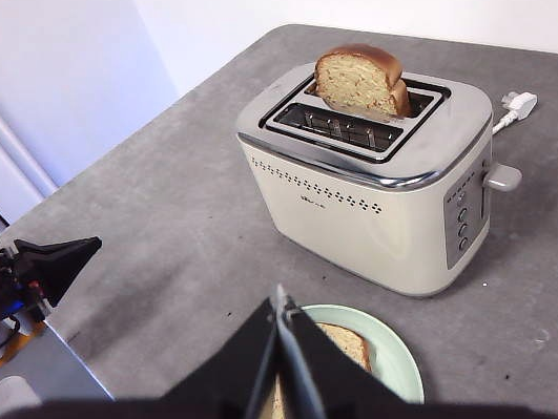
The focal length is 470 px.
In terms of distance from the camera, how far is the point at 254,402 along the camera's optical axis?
0.280ft

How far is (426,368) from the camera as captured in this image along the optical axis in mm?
460

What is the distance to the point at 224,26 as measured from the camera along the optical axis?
1267 mm

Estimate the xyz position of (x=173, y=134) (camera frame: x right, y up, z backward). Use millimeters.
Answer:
(-200, 142, -904)

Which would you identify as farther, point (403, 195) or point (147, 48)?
point (147, 48)

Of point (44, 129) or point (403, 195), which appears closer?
point (403, 195)

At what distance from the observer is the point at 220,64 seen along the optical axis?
55.07 inches

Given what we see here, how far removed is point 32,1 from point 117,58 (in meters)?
0.28

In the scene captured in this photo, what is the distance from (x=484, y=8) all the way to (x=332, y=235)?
534mm

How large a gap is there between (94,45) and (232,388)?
152.4 cm

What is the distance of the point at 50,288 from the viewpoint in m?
0.52

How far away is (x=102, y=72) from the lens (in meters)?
1.46

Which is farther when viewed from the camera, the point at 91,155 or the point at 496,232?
the point at 91,155

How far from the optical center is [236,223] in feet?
2.23

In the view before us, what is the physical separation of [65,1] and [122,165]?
718 mm

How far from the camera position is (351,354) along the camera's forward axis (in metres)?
0.47

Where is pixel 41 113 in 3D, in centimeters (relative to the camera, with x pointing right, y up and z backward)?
(-67.9, 27.4, -137.0)

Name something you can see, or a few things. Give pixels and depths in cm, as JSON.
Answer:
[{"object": "plate", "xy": [392, 351], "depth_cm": 47.2}, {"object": "toaster", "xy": [367, 198], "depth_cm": 41.6}]
